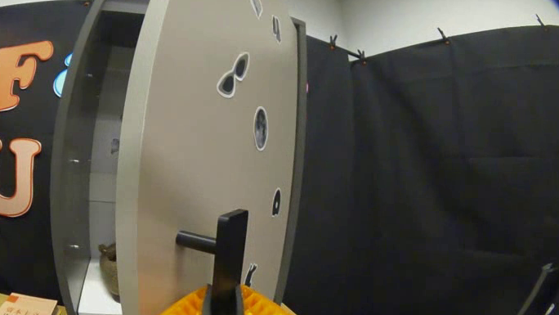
the shoe at (109, 270) depth from viewpoint - 32.6 centimetres
the point at (94, 237) depth from viewpoint - 48.9 centimetres
the point at (48, 279) depth from viewpoint - 51.6 centimetres
the point at (33, 110) depth from viewpoint - 54.7 centimetres
